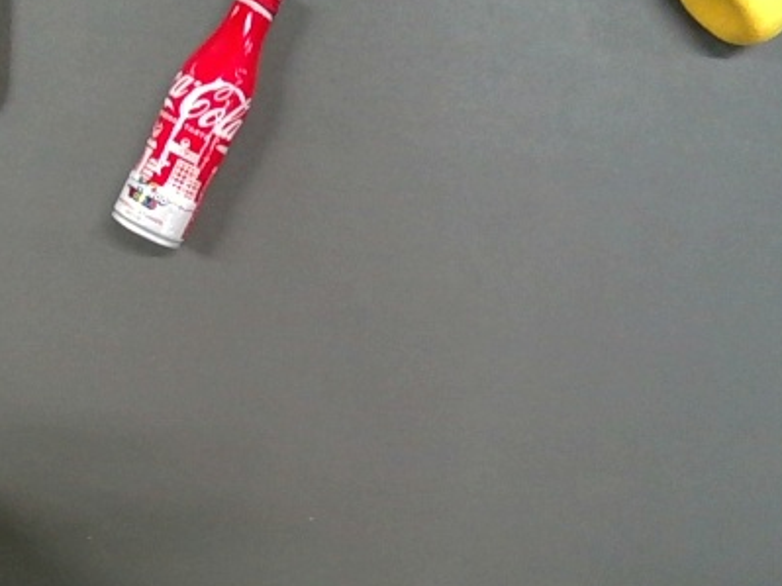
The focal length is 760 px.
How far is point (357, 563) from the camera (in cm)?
60.6
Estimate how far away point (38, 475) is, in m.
0.600
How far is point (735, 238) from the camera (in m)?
0.542
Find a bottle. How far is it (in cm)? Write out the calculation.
Position in the image: (210, 97)
Edge pixels: (171, 89), (242, 123)
Size in pixels = √((242 - 171)² + (123 - 89)²) = 79 px
True size ≈ 5.2 cm
Distance = focal length × true size / size in pixels = 760 × 5.2 / 79 = 50.0 cm
